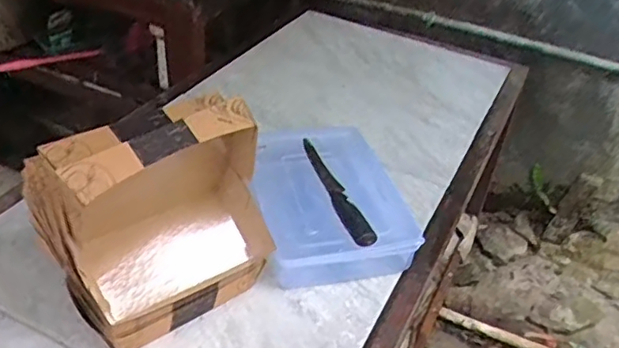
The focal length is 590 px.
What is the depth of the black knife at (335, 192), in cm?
77.6
